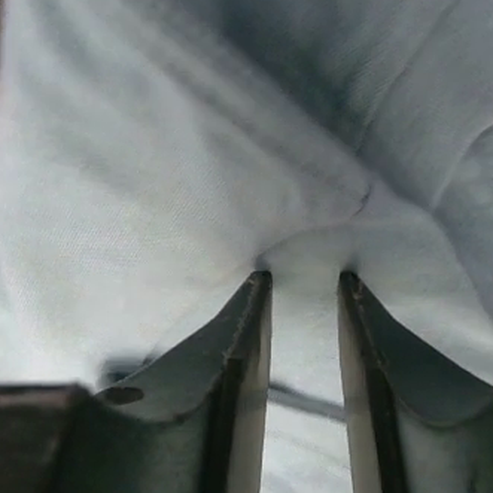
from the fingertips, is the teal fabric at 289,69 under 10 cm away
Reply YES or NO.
YES.
